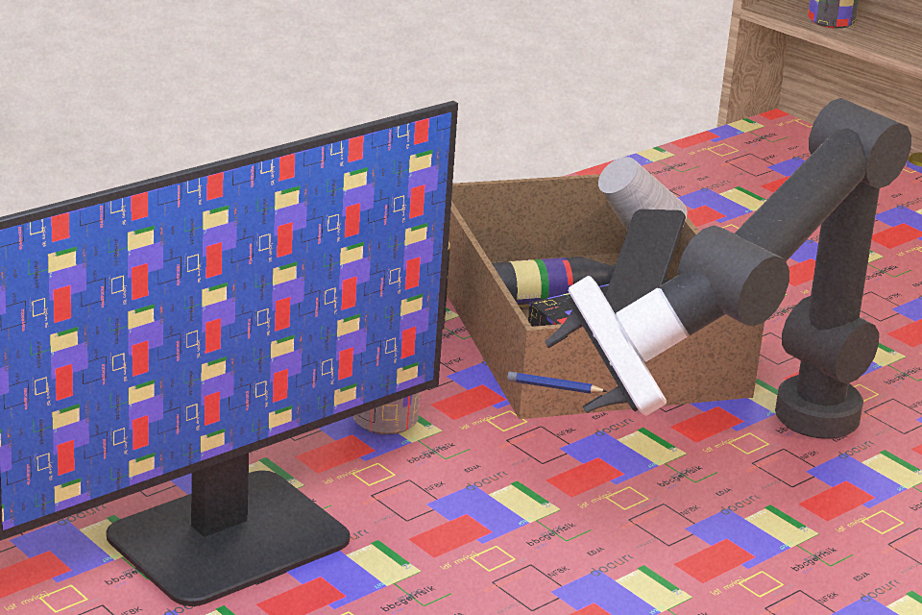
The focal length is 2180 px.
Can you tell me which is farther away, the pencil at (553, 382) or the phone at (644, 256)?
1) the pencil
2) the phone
2
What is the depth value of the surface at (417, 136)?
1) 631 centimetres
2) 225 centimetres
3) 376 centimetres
2
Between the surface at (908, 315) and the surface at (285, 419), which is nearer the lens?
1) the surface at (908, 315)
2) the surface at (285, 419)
2
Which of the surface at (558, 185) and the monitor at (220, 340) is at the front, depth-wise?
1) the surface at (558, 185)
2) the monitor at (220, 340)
2
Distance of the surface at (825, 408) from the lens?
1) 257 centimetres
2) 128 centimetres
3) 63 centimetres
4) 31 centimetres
1
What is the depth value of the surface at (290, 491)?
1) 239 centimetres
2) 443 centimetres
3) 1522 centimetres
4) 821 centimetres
1
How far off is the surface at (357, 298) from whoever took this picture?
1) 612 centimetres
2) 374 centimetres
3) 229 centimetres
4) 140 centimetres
3
